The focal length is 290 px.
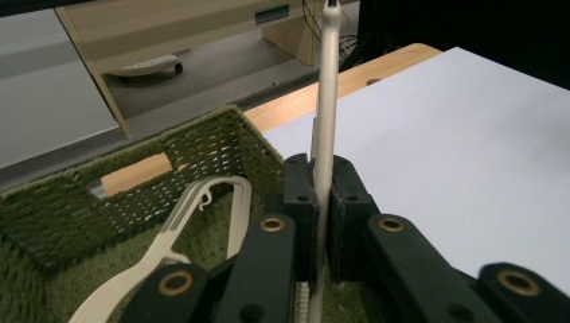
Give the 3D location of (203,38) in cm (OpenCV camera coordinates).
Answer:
(-39.6, -59.5, 140.6)

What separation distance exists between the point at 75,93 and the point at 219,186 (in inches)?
44.79

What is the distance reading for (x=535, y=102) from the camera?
1.741 feet

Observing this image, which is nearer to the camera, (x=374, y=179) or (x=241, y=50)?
(x=374, y=179)

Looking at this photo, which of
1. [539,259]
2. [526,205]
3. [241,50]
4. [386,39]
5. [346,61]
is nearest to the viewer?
[539,259]

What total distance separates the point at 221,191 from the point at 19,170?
4.419 ft

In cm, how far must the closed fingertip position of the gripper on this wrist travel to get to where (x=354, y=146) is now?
36.3

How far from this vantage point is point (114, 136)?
138.8 cm

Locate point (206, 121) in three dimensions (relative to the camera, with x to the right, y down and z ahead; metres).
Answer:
(-0.089, -0.045, 0.327)

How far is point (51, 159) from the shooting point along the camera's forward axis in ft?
4.224

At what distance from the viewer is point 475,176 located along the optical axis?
16.19 inches

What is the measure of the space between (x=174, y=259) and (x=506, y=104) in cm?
60.4

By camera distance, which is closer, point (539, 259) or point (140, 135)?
point (539, 259)

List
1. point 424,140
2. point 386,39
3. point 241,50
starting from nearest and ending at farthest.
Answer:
point 424,140
point 386,39
point 241,50

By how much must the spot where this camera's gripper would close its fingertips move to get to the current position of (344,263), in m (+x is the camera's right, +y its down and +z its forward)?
(0.007, 0.021, -0.032)

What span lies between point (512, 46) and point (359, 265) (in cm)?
128.6

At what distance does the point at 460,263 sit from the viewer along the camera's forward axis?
0.324 metres

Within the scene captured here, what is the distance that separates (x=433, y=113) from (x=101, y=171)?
1.667 ft

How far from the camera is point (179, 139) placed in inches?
12.54

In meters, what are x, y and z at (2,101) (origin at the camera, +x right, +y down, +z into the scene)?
(-1.017, -0.215, 1.041)

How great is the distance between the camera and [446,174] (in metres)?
0.416

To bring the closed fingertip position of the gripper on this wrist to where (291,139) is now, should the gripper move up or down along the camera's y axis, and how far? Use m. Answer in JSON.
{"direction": "up", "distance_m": 0.044}

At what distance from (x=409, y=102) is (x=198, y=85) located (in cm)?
145.0

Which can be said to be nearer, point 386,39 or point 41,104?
point 41,104

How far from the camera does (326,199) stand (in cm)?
8.9

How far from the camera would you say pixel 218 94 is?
1.662m

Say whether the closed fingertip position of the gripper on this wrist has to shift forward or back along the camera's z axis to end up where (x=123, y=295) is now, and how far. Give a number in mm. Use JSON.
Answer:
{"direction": "forward", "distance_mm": 122}
